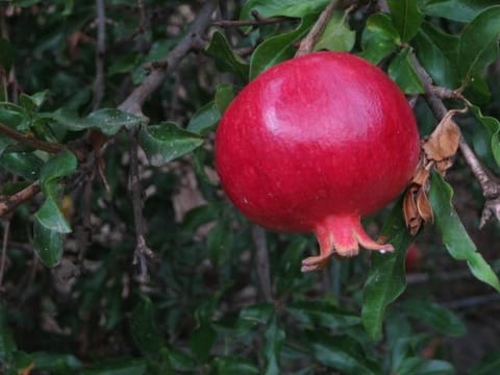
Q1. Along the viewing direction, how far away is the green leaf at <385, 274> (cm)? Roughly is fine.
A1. The green leaf at <385, 274> sits about 60 centimetres away.

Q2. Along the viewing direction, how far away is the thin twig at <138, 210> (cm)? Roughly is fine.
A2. The thin twig at <138, 210> sits about 63 centimetres away.

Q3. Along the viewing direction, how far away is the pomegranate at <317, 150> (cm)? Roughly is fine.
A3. The pomegranate at <317, 150> sits about 53 centimetres away.

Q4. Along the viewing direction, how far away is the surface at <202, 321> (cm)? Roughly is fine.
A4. The surface at <202, 321> sits about 76 centimetres away.

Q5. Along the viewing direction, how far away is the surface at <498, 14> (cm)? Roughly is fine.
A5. The surface at <498, 14> sits about 58 centimetres away.

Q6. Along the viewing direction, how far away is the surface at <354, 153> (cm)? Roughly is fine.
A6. The surface at <354, 153> sits about 53 centimetres away.

